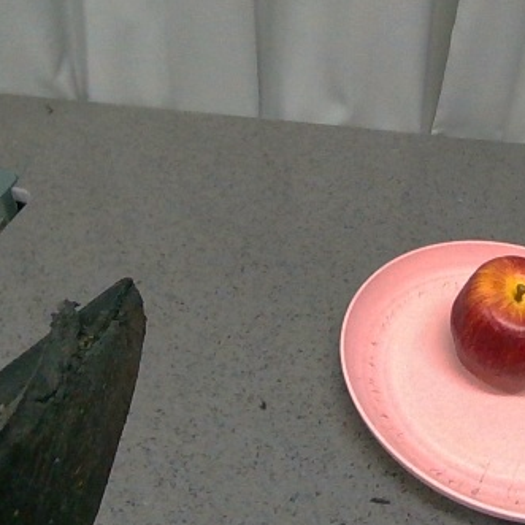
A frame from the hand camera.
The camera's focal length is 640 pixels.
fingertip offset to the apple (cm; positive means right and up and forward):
[9.7, -19.8, 22.1]
